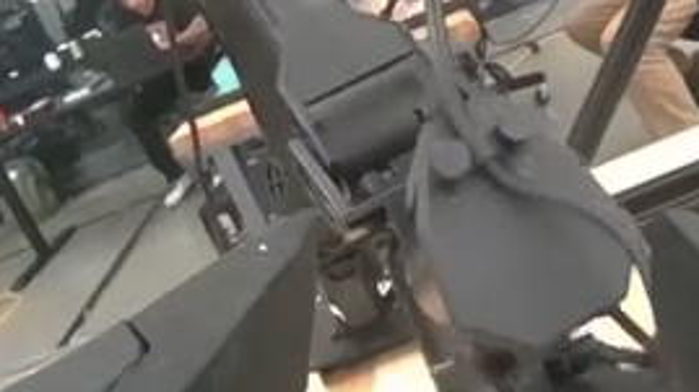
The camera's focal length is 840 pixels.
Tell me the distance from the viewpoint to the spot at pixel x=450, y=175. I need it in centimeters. 25 cm
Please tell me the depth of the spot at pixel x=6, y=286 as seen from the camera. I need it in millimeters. 4561 mm
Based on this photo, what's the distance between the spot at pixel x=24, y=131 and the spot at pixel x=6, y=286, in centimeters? 81 cm
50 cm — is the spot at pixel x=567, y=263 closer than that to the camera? yes
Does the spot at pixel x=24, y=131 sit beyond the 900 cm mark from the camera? no
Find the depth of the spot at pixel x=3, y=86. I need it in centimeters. 459 cm
